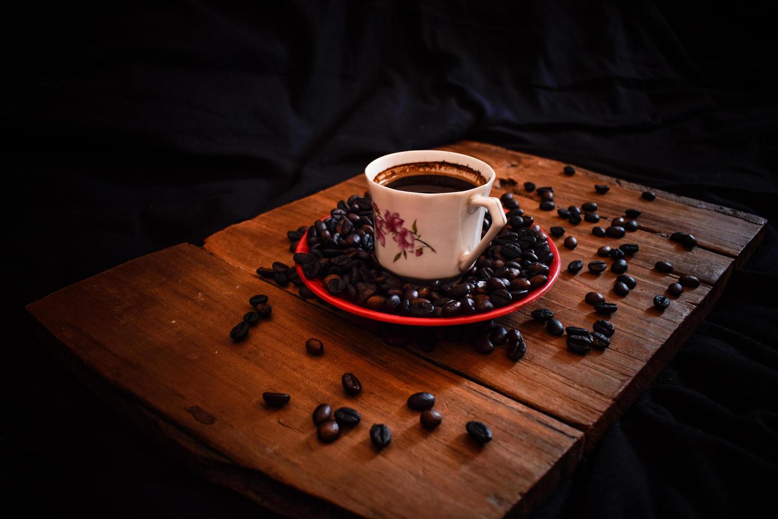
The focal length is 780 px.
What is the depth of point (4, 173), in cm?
61.0
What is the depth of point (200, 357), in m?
0.43
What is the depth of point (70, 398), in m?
0.49
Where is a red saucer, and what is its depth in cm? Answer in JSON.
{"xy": [425, 321], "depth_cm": 41.1}
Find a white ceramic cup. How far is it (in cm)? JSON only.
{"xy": [432, 220], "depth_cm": 43.1}
